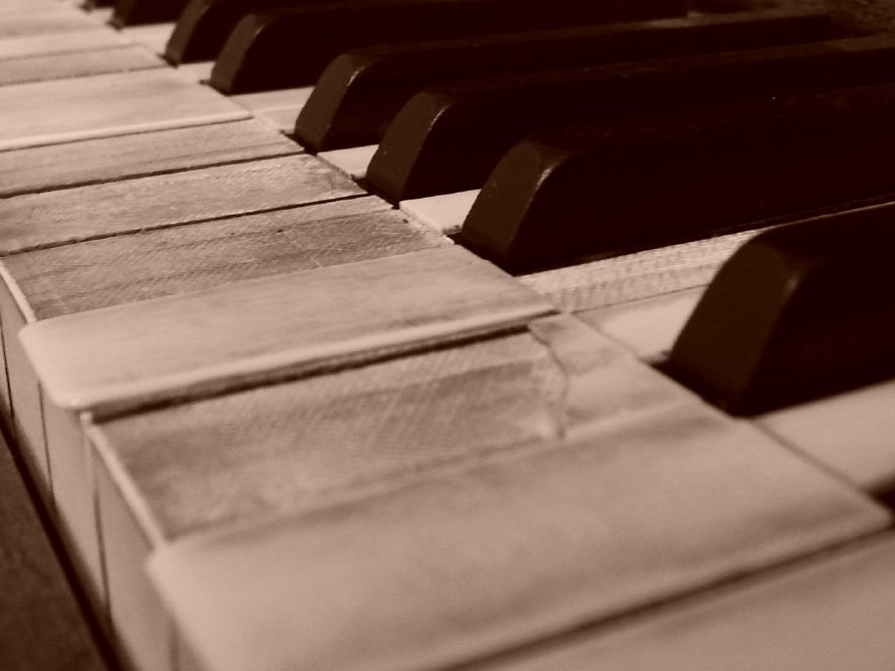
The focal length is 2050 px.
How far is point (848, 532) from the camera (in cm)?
18.1
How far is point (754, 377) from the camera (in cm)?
20.0
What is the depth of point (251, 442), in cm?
19.4
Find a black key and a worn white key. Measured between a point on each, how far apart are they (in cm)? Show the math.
Black key: pixel (609, 93), depth: about 27.2 cm
Worn white key: pixel (173, 277), depth: about 23.2 cm
Gap across the image: about 5.8 cm
Depth gap = 27.2 - 23.2 = 4.0 cm
Distance = sqrt(gap across the image^2 + depth gap^2) = sqrt(5.8^2 + 4.0^2) = 7.0 cm
